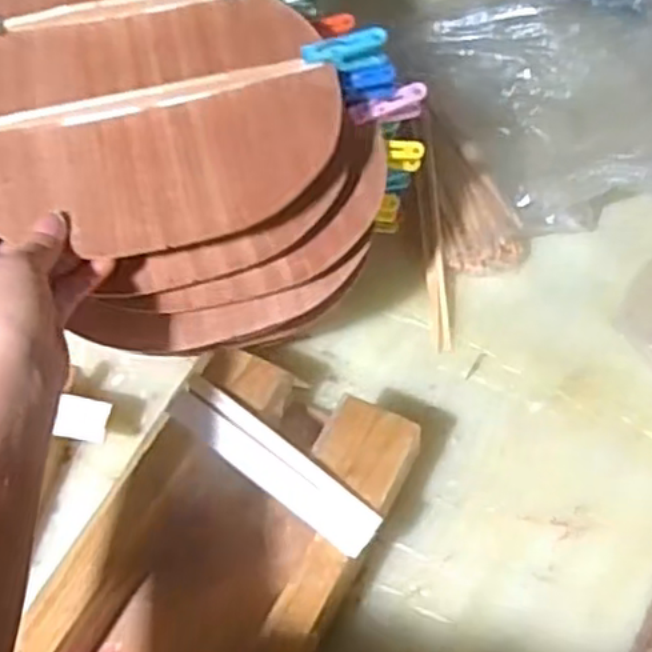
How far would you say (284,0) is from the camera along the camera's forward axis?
1.955 ft

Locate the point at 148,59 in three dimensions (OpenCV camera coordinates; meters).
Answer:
(-0.115, -0.176, 0.577)

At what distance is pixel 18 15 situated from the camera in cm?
58.7

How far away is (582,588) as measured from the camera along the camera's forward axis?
0.585 meters

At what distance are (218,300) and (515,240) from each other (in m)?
0.287

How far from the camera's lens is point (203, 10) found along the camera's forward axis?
0.588 m

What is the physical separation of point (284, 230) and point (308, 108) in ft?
0.263

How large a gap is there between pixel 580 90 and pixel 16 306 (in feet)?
1.860

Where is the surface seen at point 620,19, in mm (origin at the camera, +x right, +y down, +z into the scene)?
(282, -291, 785)

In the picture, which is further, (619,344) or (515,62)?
(515,62)

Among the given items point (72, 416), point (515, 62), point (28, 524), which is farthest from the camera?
point (515, 62)

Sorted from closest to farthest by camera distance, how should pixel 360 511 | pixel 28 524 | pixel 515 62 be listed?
pixel 28 524 → pixel 360 511 → pixel 515 62

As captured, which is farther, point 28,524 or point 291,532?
point 291,532

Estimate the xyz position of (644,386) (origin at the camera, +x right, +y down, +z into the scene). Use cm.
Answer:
(26.2, 4.9, 66.8)

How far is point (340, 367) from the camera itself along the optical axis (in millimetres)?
700

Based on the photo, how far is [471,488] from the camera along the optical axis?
2.076 ft

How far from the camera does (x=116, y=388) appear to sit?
2.286 ft

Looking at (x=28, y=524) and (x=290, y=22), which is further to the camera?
(x=290, y=22)

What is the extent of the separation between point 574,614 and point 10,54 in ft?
1.751

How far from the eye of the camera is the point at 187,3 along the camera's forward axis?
58.7cm

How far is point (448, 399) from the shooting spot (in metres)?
0.673

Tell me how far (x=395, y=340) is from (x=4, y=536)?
372 millimetres

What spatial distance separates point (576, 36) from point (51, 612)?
0.689 m
